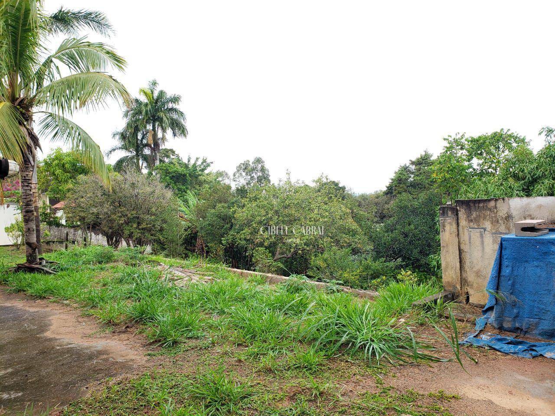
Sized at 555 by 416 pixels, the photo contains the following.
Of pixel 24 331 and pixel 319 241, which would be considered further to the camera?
pixel 319 241

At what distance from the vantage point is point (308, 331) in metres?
3.11

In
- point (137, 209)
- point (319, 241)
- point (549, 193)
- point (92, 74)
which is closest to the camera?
point (549, 193)

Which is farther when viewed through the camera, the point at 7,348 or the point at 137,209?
the point at 137,209

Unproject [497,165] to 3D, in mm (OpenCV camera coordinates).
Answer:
(5614, -1090, 8156)

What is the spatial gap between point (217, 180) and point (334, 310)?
18.8m

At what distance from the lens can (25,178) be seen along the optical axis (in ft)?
23.2

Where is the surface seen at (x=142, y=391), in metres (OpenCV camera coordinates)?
(-1.00, 1.36, 2.37)

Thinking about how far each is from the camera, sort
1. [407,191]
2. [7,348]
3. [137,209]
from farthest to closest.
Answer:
[407,191], [137,209], [7,348]

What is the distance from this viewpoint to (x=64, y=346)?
3396 millimetres

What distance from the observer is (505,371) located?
2.60m

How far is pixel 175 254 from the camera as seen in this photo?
12328mm

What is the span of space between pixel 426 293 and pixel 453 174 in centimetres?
563

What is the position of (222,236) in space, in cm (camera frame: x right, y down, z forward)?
(-212, 111, 1235)

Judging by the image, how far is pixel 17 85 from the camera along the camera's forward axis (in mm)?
6824

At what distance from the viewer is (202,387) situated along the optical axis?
237 centimetres

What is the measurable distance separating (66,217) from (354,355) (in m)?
14.5

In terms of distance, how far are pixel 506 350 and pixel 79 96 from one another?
8.30 metres

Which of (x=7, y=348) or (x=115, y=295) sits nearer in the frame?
(x=7, y=348)

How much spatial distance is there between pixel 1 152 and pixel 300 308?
224 inches

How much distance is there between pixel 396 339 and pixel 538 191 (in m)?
3.96

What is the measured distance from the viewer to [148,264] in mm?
7465

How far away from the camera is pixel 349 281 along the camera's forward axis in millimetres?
7578
